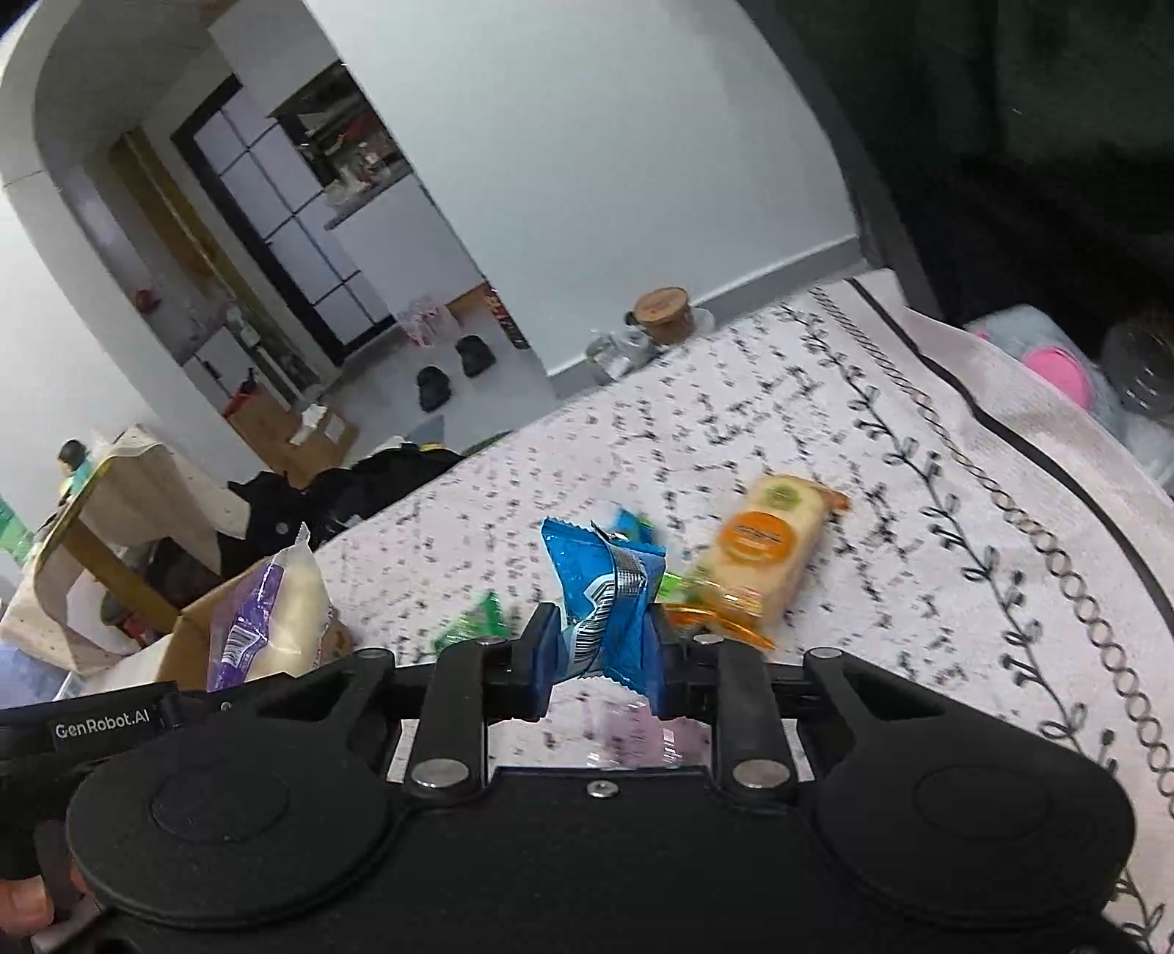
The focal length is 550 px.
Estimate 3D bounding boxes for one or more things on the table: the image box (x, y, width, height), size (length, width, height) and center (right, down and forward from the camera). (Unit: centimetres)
packaged bread: [691, 475, 159, 155]; [8.3, 3.6, 4.1]; [8.3, 3.3, 23.0] cm

